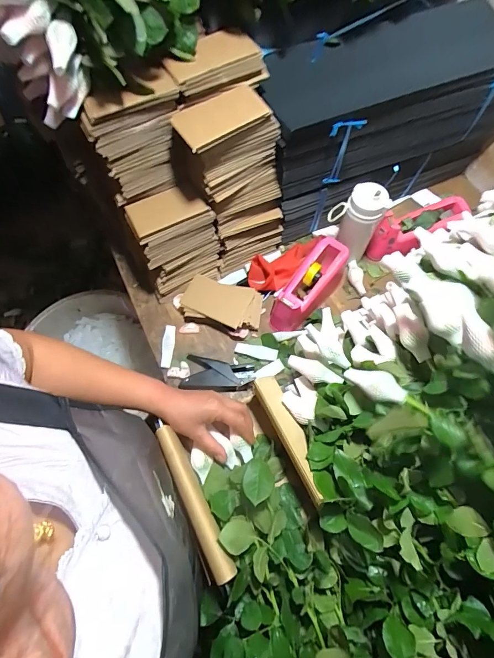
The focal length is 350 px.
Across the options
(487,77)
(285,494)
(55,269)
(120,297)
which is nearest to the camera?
(285,494)

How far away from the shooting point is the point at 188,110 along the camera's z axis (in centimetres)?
55.8

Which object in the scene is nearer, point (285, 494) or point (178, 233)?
point (285, 494)

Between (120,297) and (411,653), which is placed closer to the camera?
(411,653)

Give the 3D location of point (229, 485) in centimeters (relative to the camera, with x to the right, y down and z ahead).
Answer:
(-2.6, 23.7, 52.5)

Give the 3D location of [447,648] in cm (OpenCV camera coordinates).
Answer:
(23.8, 37.9, 41.2)

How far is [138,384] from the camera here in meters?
0.517

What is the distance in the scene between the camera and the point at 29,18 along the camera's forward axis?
41.6 centimetres

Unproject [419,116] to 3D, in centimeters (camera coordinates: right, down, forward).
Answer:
(31.4, -38.7, 63.1)

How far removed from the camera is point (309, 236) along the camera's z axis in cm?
83.0

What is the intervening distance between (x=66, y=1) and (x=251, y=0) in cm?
26.7

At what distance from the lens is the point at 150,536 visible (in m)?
0.284

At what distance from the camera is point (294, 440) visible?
51.9 centimetres

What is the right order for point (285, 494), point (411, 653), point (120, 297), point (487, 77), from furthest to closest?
point (120, 297)
point (487, 77)
point (285, 494)
point (411, 653)

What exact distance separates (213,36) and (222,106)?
111 mm

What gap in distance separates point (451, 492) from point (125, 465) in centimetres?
39.4

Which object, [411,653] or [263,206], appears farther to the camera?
[263,206]

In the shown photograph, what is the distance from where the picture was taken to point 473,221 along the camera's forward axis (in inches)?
18.85

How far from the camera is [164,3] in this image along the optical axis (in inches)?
19.40

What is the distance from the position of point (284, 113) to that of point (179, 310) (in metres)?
0.444

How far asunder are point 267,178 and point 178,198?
0.568 ft

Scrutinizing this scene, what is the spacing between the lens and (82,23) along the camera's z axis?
1.590ft

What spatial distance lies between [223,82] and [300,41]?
0.223 metres
